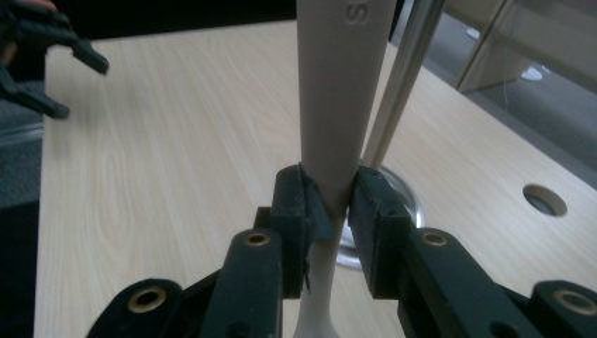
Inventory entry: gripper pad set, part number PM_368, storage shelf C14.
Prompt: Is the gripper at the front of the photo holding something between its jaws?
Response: Yes, a pale upright object.

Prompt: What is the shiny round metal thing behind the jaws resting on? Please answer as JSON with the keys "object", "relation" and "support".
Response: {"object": "round metal thing", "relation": "on", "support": "wooden table"}

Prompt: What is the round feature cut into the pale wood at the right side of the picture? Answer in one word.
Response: Hole

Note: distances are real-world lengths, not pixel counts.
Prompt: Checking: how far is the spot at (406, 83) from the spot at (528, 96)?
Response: approx 2.588 m

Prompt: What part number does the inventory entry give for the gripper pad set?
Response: The part number is PM_368.

